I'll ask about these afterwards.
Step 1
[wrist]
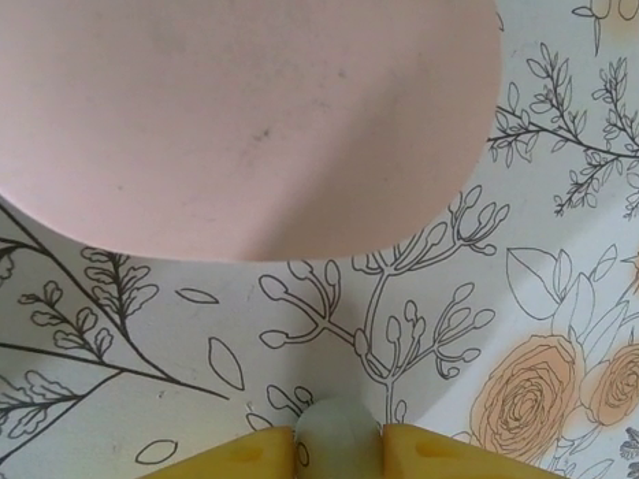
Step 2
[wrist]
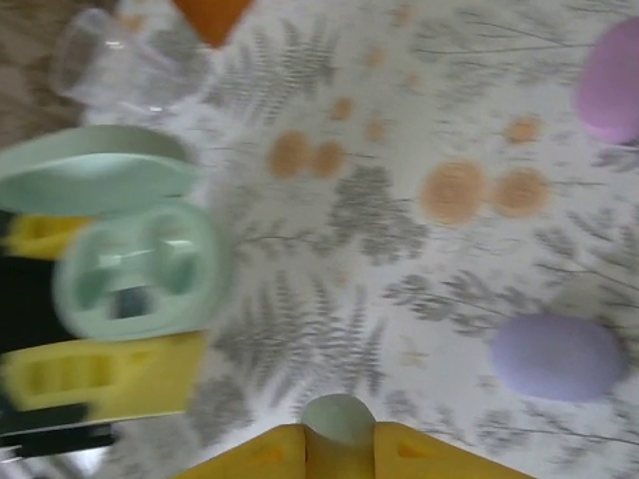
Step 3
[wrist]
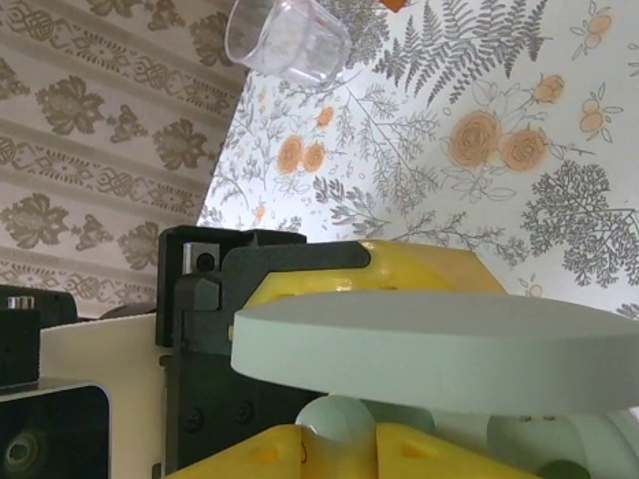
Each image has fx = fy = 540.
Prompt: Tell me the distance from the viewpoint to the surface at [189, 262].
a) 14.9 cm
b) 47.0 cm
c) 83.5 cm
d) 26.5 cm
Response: a

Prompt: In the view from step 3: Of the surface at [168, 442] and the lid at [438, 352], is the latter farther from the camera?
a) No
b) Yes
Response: a

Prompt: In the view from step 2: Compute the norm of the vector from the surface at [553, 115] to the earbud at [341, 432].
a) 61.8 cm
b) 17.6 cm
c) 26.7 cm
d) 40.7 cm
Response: c

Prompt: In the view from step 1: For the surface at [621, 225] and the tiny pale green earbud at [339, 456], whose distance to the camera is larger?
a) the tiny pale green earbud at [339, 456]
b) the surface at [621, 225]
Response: b

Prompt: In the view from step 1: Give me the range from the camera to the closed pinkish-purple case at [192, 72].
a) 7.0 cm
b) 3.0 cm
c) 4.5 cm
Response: c

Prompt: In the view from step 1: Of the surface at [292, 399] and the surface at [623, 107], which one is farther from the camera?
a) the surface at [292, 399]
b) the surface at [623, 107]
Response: b

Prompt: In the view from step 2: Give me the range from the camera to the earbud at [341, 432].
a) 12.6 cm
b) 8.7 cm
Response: b

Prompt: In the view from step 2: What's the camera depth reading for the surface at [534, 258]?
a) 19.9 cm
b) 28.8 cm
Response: b

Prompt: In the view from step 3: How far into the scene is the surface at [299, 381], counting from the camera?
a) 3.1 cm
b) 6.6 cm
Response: b

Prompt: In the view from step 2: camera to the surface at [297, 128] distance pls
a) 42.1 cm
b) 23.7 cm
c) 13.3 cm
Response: a

